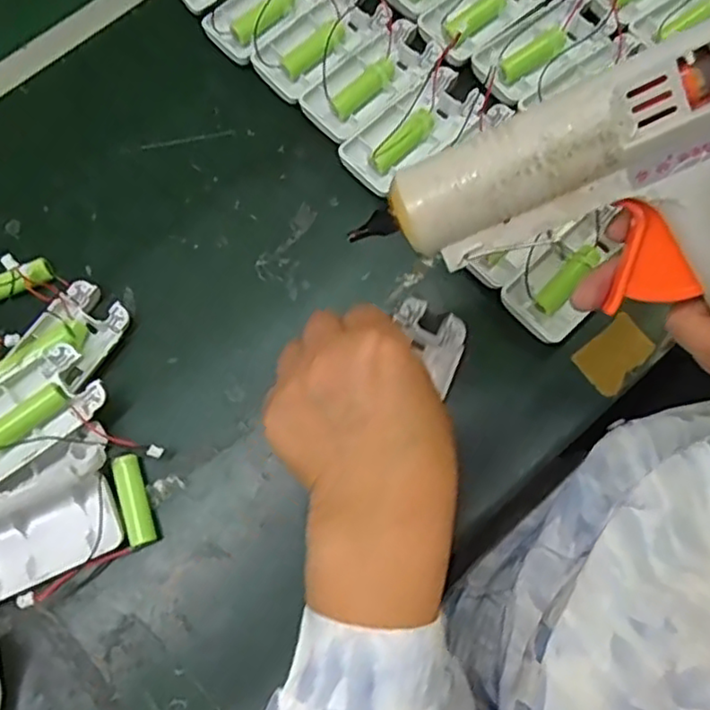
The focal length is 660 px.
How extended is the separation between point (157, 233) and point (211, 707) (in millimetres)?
272

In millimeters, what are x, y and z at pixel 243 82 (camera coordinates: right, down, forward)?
(-74, -179, 434)

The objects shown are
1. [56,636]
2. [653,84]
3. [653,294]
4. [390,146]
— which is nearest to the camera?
[653,84]

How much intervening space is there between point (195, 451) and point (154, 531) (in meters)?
0.048

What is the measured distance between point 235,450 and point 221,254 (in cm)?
12.2

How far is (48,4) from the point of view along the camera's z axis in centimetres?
72.5

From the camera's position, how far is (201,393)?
38.6 cm

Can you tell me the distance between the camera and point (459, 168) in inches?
10.50

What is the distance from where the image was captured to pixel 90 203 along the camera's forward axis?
0.416 meters

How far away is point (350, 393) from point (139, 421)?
15.8 cm

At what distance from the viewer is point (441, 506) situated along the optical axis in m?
0.277

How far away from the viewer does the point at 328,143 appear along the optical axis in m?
0.421

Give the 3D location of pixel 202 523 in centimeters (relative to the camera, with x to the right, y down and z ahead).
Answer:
(-8.5, 9.4, 36.7)

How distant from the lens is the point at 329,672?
0.270 m

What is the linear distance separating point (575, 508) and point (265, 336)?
209 mm

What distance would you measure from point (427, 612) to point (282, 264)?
223 millimetres

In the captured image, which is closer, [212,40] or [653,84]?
[653,84]

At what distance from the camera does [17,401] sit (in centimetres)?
35.9

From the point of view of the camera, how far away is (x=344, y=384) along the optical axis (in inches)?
11.33

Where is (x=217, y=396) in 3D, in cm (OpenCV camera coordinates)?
(-8.0, 2.4, 38.5)

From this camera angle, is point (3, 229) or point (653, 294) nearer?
point (653, 294)

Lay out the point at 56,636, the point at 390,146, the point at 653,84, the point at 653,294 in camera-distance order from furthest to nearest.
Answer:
1. the point at 390,146
2. the point at 56,636
3. the point at 653,294
4. the point at 653,84
